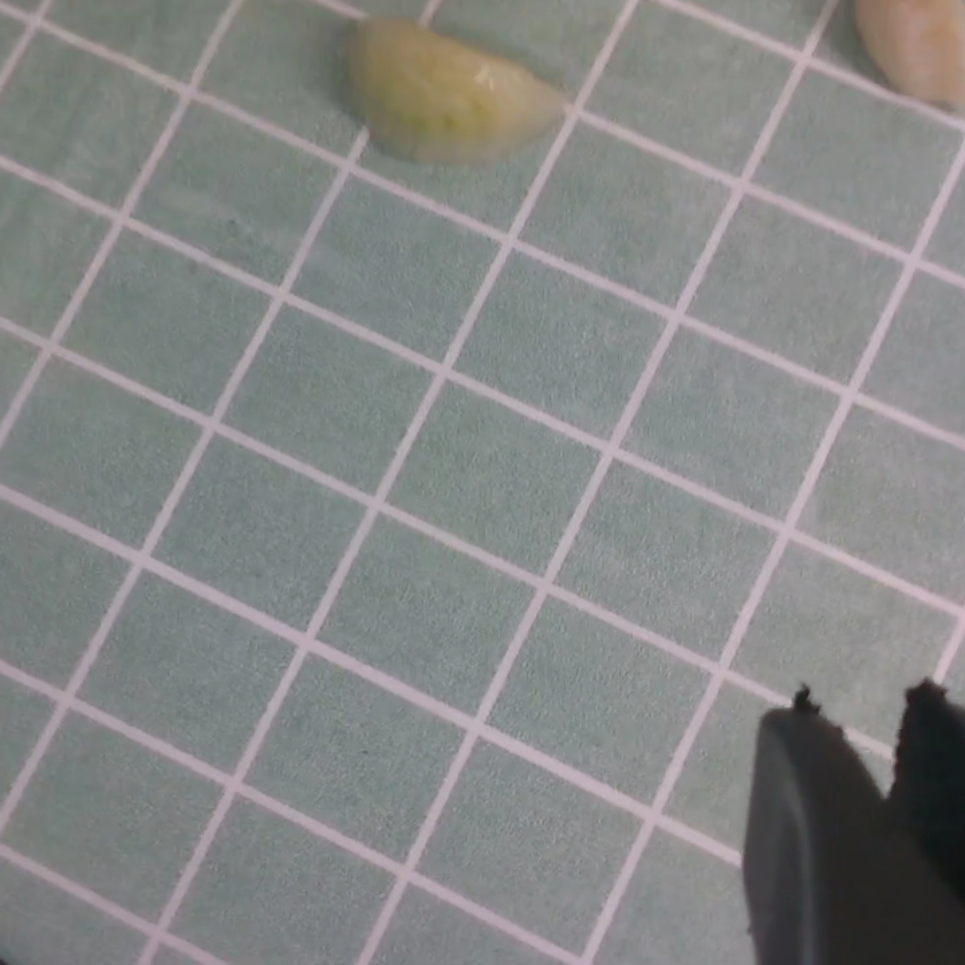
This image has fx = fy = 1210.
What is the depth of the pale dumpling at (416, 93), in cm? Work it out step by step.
Physical size ≈ 5.0 cm
Endpoints: (350, 67), (529, 139)
Size in pixels = √((529 - 350)² + (139 - 67)²) = 193 px
Distance = focal length · physical size / size in pixels = 1210 · 5.0 / 193 = 31.3 cm
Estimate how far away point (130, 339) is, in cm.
32.1
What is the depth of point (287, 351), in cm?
31.9
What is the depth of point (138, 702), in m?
0.309
